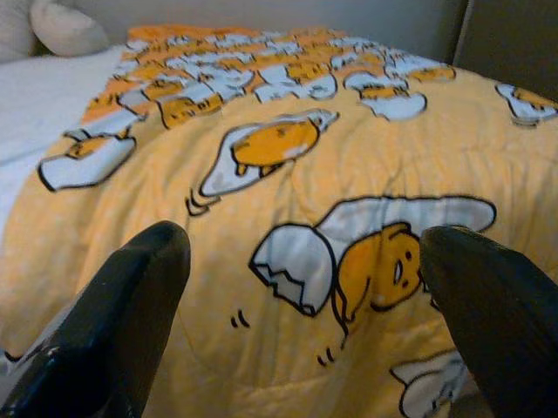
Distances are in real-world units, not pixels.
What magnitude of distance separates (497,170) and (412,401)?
360 mm

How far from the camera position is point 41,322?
35.6cm

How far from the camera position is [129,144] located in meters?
0.50

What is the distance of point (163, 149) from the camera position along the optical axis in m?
0.50

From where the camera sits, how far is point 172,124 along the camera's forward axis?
22.92 inches

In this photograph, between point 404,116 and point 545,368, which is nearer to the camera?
point 545,368

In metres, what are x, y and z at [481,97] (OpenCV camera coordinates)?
(0.373, -0.202, 0.643)

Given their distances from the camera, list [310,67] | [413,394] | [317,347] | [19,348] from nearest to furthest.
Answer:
[19,348] → [317,347] → [413,394] → [310,67]

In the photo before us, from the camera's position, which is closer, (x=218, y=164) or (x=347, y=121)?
(x=218, y=164)

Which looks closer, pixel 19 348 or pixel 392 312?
pixel 19 348

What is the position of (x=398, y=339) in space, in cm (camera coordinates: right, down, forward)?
(16.1, 17.7, 47.5)

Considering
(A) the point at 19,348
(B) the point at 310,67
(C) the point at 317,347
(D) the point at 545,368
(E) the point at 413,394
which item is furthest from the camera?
(B) the point at 310,67

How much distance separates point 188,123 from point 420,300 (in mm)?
433

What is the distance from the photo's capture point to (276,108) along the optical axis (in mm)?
620

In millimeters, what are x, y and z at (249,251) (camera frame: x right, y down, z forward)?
(-31, 48, 392)

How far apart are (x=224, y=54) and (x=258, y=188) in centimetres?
74.4

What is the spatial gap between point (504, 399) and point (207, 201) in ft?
1.21

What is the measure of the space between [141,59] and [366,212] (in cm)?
89.3

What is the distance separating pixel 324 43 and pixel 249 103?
1.912 feet

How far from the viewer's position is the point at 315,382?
45.1 cm

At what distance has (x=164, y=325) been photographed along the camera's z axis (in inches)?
3.33

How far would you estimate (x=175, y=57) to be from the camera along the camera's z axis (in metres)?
1.02

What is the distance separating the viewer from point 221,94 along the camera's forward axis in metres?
0.70
